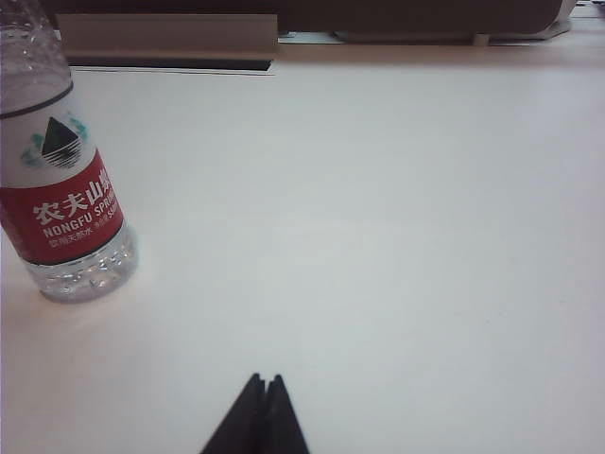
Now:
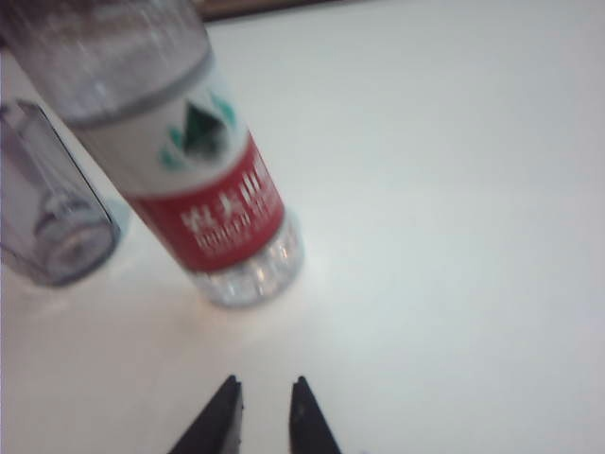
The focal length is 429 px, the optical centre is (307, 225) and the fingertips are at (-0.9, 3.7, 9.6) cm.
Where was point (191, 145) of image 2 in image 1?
[49, 152]
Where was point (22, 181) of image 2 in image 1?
out of view
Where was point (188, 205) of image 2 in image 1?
[40, 200]
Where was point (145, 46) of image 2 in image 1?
[23, 73]
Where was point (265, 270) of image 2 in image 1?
[101, 266]
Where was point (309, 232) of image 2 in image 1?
[144, 243]
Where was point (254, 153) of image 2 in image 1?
[100, 167]
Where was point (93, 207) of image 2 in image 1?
out of view
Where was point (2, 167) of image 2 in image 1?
out of view
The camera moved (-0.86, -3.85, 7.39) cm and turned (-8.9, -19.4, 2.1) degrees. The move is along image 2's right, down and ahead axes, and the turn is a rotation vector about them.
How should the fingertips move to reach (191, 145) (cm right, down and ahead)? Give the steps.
Match in image 1: (49, 152)
Lens distortion: small
Corrected for the turn = (49, 152) rotated by (8.9, 19.4, -2.1) degrees = (210, 101)
Shift in y = 101 - 145 = -44 px
Pixels from centre = 101 - 225 = -124 px
Depth = (focal length · move down - pixels from centre · move ahead) / shift = (429 · (-3.85) - (-124) · 7.39) / (-44) = (-1651.65 - (-916.36)) / (-44) = -735.29 / (-44) = 16.7 cm
Right of the camera = (x - centre x) · depth / focal length = (191 - 307) · 16.7 / 429 = -4.5 cm
Down from the camera = (y - centre y) · depth / focal length = (145 - 225) · 16.7 / 429 = -3.1 cm
Offset = (right, down, depth) - fingertips = (-4.5, -3.1, 16.7) - (-0.9, 3.7, 9.6) = (-3.6, -6.8, 7.1) cm
If I closed now, would that point be between the fingertips? no
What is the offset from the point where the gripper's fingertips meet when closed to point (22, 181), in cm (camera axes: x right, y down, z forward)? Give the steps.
Match in image 1: out of view, so can't triangulate
Depth by eye ≈ 24.7 cm
Right of the camera = (x - centre x) · depth / focal length = (22 - 307) · 24.7 / 429 = -16.4 cm
Down from the camera = (y - centre y) · depth / focal length = (181 - 225) · 24.7 / 429 = -2.5 cm
Offset = (right, down, depth) - fingertips = (-16.4, -2.5, 24.7) - (-0.9, 3.7, 9.6) = (-15.5, -6.2, 15.1) cm
If I closed now, would that point be between the fingertips? no
